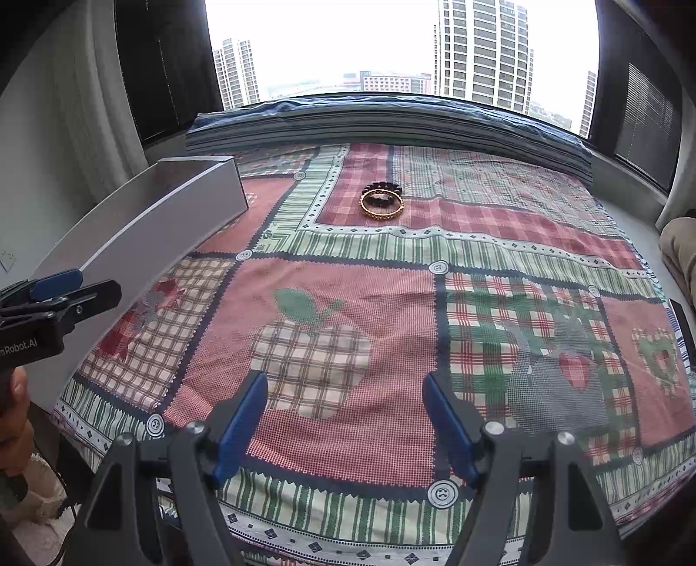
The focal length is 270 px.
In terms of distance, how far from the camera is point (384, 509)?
0.14 m

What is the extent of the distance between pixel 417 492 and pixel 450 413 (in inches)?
4.80

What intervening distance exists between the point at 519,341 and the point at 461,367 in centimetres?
7.2

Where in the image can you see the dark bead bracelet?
[383,188]

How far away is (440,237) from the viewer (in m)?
0.33

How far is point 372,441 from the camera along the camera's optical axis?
183mm

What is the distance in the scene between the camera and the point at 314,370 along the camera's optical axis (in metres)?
0.22

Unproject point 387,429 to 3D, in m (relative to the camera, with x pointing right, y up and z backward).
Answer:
(0.034, -0.100, -0.189)

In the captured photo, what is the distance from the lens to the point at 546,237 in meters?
0.32

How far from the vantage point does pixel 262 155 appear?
592mm

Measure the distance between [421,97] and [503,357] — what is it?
63.8cm

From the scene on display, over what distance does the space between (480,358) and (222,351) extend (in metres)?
0.25

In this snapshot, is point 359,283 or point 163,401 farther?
point 359,283

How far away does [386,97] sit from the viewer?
519mm

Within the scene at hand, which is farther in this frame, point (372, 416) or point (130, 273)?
point (130, 273)

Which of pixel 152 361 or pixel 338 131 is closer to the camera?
pixel 152 361

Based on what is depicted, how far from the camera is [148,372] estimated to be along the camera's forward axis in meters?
0.23

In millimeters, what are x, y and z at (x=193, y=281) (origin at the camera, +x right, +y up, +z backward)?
(-196, 26, -309)

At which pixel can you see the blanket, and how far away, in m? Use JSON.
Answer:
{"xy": [391, 314], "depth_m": 0.259}
